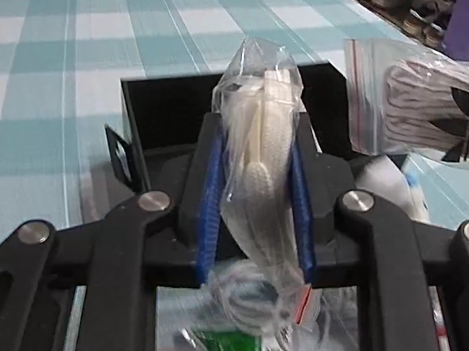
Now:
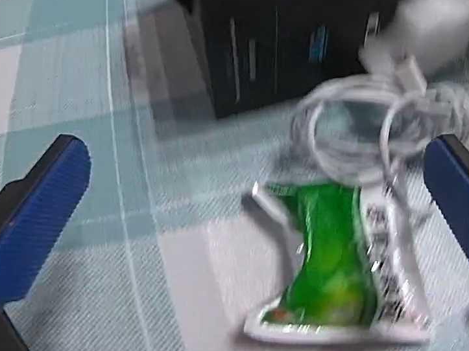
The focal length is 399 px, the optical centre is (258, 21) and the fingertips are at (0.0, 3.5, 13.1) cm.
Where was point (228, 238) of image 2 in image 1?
out of view
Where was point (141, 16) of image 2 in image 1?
[94, 171]
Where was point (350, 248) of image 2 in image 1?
out of view
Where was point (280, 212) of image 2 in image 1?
[202, 350]
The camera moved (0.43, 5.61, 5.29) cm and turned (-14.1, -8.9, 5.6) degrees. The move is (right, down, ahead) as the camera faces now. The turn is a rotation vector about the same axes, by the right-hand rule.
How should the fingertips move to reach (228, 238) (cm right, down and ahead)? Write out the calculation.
Match in image 1: out of view, so can't triangulate
Estimated depth ≈ 14.0 cm
Right of the camera ≈ -1.2 cm
Down from the camera ≈ 8.5 cm
From the fingertips = (right, down, depth) - fingertips = (-1.2, 8.5, 14.0) - (0.0, 3.5, 13.1) = (-1.2, 5.0, 0.9) cm
Would the fingertips close on that exact spot? no
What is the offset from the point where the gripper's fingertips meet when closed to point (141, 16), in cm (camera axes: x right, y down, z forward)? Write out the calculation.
Match in image 1: (94, 171)
Lens distortion: too large to triangulate
Estimated depth ≈ 25.6 cm
Right of the camera ≈ -7.7 cm
Down from the camera ≈ -0.4 cm
From the fingertips = (right, down, depth) - fingertips = (-7.7, -0.4, 25.6) - (0.0, 3.5, 13.1) = (-7.7, -3.9, 12.5) cm
Would the fingertips close on that exact spot? no
